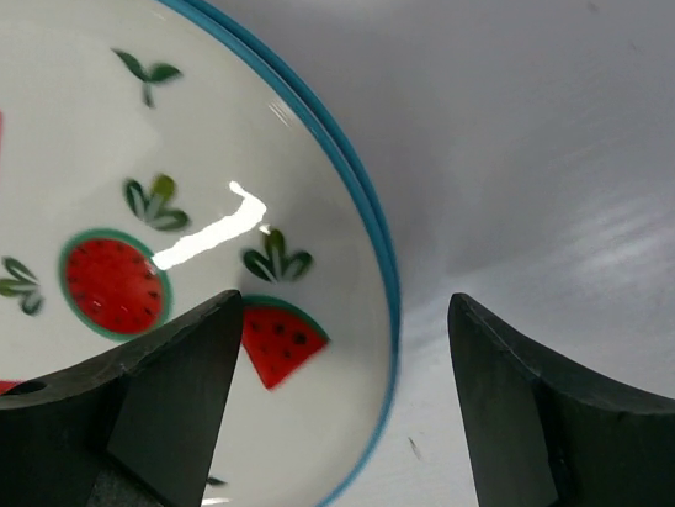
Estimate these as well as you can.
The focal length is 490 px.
Please report the distance between the lens and point <60, 357>. Answer: 17.9 cm
Can you tell how far point <513, 15> is from the camera? Answer: 12.4 cm
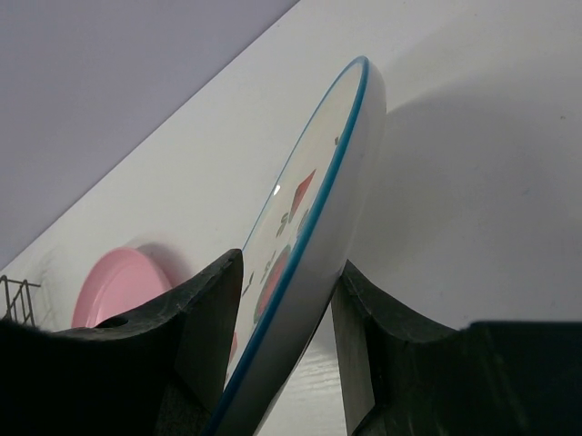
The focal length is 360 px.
Please report the distance between the lens and point <290, 51>. Answer: 31.4 cm
Can you tell how far point <548, 187> is from the camera? Answer: 18.5 cm
